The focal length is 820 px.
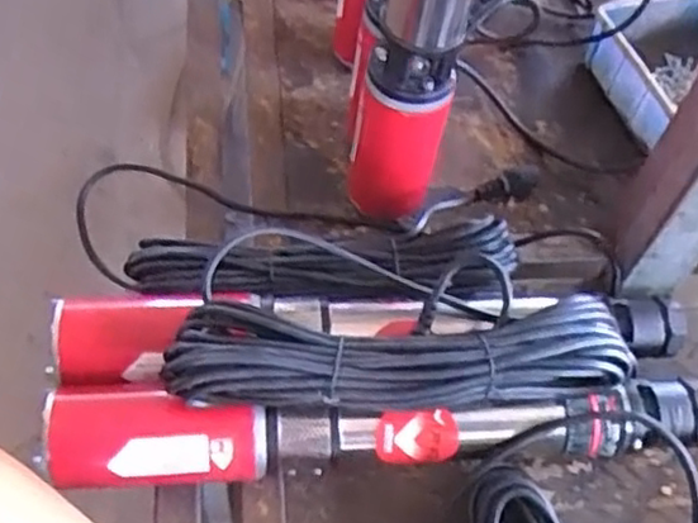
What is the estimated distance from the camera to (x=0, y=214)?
2010 millimetres

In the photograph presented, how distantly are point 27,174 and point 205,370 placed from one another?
5.512 ft

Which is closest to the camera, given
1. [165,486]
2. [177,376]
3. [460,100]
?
[177,376]

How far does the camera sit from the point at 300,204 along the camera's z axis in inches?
32.06

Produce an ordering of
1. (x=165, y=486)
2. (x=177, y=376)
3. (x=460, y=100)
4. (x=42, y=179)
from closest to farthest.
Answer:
(x=177, y=376)
(x=165, y=486)
(x=460, y=100)
(x=42, y=179)

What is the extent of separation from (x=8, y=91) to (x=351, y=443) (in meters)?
1.894

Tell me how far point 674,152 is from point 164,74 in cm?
167.7

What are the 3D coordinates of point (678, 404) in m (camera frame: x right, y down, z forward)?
(0.266, 0.116, 0.673)

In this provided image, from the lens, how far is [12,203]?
2023 millimetres

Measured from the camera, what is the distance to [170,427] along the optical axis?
60.1 cm

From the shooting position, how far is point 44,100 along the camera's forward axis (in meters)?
2.172

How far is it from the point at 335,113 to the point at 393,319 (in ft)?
0.917

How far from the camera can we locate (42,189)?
2.046m

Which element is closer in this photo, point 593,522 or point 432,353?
point 432,353

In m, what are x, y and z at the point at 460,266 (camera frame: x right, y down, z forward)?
(0.099, 0.004, 0.727)

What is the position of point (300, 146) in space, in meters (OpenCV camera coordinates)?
(-0.051, -0.121, 0.854)

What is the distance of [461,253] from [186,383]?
0.277m

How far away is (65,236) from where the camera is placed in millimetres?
2018

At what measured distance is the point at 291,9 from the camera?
3.224ft

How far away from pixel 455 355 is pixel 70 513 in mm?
284

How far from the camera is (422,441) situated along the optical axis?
636mm

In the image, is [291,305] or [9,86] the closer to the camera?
[291,305]
